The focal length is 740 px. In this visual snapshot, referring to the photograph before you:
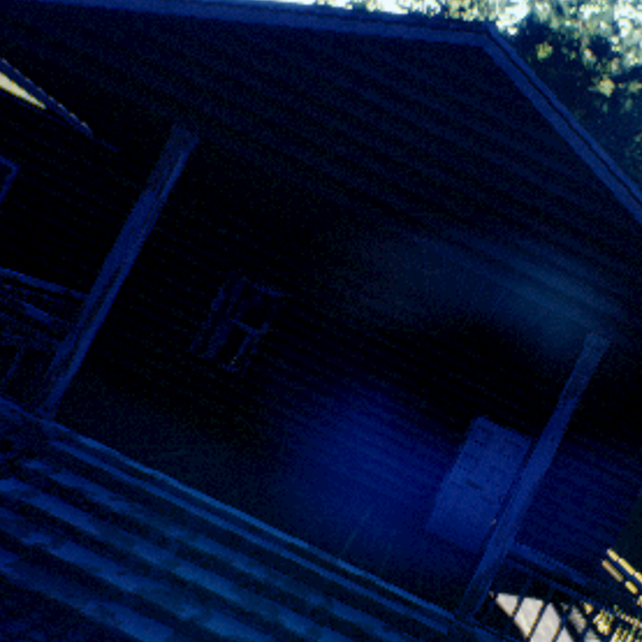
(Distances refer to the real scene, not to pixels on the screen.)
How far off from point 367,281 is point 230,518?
6.17 m

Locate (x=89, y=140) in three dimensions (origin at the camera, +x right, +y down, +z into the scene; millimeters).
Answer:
(-3491, -2814, 13029)

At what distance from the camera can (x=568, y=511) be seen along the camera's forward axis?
479 inches

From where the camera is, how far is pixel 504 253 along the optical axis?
311 inches

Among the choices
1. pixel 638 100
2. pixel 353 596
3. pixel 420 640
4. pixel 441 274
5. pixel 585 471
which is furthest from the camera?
pixel 638 100

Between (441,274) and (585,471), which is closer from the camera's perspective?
(441,274)

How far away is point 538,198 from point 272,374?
661 centimetres

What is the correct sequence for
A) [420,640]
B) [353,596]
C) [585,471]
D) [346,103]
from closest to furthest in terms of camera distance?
[420,640] < [353,596] < [346,103] < [585,471]

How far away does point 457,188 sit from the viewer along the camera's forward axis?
26.4 ft

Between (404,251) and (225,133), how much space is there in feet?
7.58

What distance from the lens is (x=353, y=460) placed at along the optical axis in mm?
12862

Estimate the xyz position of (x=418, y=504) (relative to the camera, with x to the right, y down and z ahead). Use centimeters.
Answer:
(171, 317, 1260)

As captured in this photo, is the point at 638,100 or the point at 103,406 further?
the point at 638,100

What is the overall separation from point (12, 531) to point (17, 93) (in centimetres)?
815

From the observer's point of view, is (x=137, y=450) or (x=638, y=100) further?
(x=638, y=100)

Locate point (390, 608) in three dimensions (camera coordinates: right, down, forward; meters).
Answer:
(0.72, 2.91, 7.33)

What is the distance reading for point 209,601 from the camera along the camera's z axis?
26.2ft

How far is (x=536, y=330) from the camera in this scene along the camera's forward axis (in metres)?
9.41

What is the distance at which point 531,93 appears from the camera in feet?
24.7

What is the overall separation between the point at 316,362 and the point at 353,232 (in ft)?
13.6

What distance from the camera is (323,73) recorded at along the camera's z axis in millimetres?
8424

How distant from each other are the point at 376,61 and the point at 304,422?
663cm

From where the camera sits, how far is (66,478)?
7.85 m
